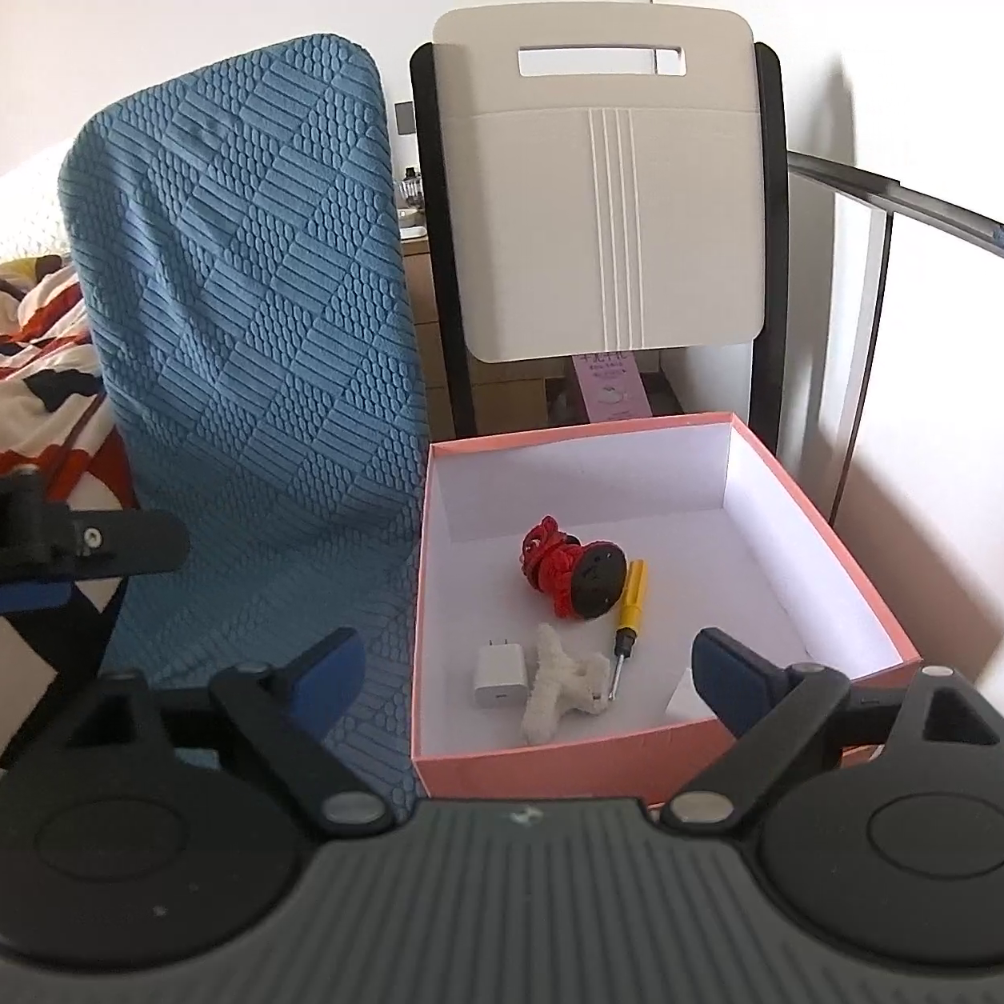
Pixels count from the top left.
Which of these is closer to the viewer: the white charger plug or the blue textured cushion? Answer in a sentence.
Looking at the white charger plug and the blue textured cushion, the camera sits closer to the white charger plug.
What is the depth value of the folded white chair? Answer in a sentence.
The depth of the folded white chair is 46.7 cm.
What distance separates the pink box from the camera? Answer in a sentence.
Along the camera's viewing axis, the pink box is 43.2 cm out.
Which is closer: the curved metal rail, the yellow screwdriver? Answer in a sentence.
Comparing the curved metal rail and the yellow screwdriver, the smaller distance from the camera belongs to the curved metal rail.
Could you estimate how far the red figurine is from the camera? Answer in a sentence.
The image puts the red figurine at a depth of 50.5 cm.
